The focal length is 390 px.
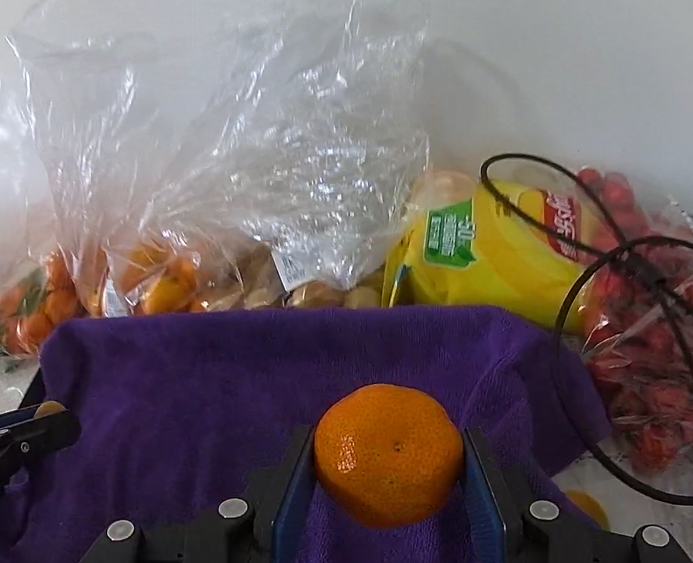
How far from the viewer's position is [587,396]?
0.468 feet

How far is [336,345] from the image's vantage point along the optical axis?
8.03 inches

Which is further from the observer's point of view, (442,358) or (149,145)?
(149,145)

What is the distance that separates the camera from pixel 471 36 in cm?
21.0

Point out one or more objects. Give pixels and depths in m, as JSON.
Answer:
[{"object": "yellow snack packet", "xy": [494, 250], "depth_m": 0.198}, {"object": "white wall", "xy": [570, 37], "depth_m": 0.192}, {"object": "round orange mandarin", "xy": [389, 454], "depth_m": 0.091}]

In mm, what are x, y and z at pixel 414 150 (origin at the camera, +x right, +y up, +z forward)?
(34, 69, 192)

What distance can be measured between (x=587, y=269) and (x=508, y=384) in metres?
0.075

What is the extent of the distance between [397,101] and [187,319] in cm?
17.4

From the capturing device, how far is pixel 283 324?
209 mm

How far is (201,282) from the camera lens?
0.784ft

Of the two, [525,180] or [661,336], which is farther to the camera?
[525,180]

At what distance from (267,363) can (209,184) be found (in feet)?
0.377

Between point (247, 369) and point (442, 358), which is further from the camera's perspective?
point (247, 369)

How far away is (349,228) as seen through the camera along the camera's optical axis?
0.700 ft

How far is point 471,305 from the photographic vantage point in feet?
0.608

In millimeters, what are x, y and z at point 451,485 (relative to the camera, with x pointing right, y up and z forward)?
(28, -56, 93)

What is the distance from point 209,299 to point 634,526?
0.266m

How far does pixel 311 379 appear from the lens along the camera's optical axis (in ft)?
0.680
